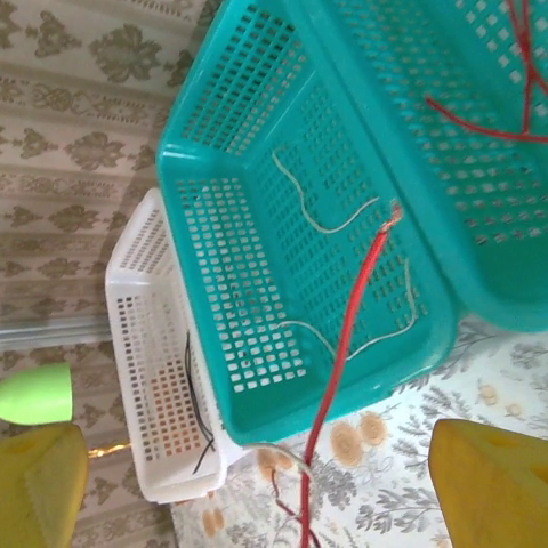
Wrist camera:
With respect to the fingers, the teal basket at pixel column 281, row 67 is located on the right.
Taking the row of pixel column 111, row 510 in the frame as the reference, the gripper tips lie above it.
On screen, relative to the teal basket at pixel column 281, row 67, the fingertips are lower.
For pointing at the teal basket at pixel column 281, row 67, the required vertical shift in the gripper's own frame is up.
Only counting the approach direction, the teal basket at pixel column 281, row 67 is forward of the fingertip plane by 16.5 inches.
